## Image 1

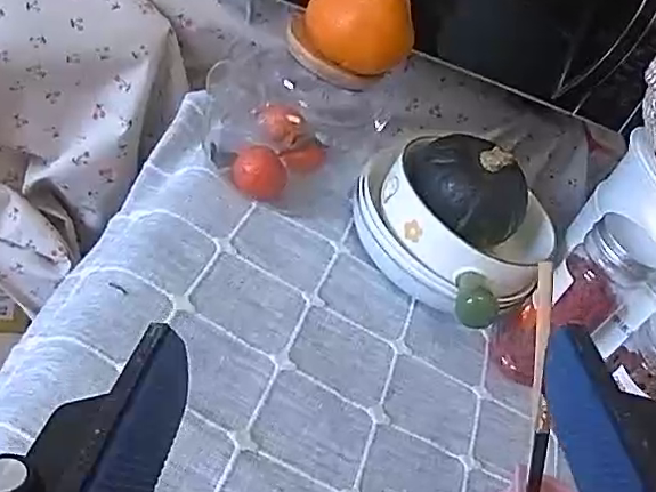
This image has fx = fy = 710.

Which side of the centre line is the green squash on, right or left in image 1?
right
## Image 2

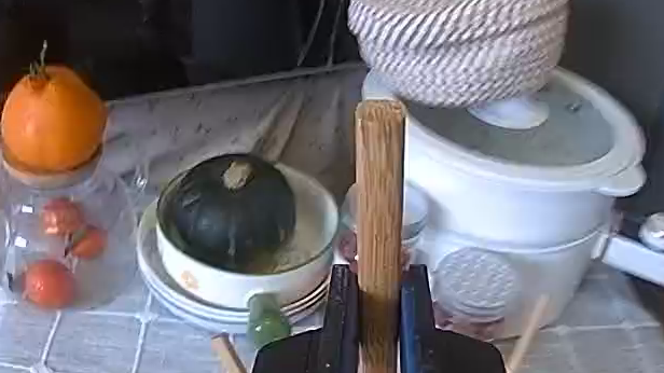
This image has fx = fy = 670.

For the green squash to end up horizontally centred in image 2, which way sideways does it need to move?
right
